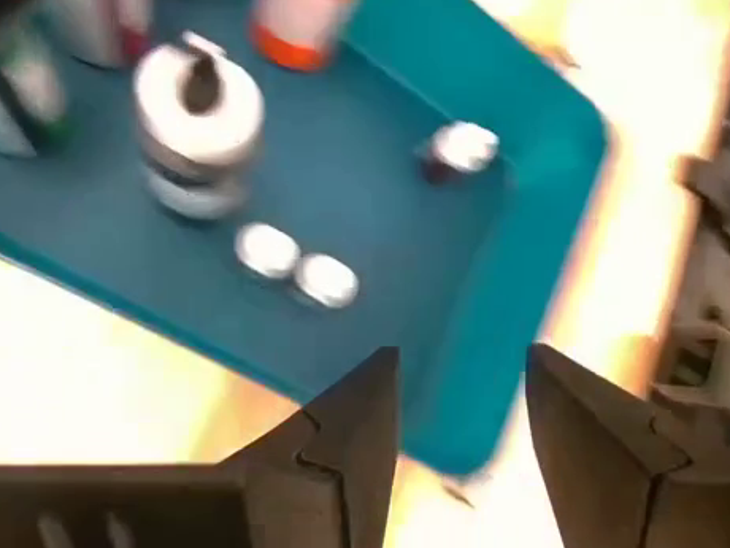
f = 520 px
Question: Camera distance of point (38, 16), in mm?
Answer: I'd estimate 225 mm.

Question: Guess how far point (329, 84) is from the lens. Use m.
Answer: 0.269 m from the camera.

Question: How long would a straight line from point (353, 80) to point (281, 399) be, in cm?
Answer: ~16.6 cm

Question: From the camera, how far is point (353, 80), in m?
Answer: Looks like 0.275 m.

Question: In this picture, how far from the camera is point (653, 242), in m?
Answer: Looks like 0.335 m.

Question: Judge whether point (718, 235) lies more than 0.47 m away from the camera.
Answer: no

